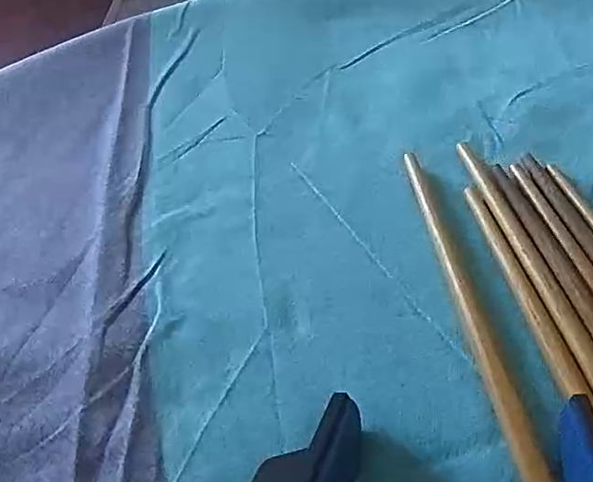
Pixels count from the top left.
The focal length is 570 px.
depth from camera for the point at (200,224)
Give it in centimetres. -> 17.1 cm
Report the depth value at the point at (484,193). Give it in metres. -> 0.162 m
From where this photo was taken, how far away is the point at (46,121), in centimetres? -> 22.0 cm
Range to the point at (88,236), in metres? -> 0.175 m
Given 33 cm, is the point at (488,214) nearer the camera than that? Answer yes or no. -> yes
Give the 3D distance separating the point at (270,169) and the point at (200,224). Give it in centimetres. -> 3.0 cm
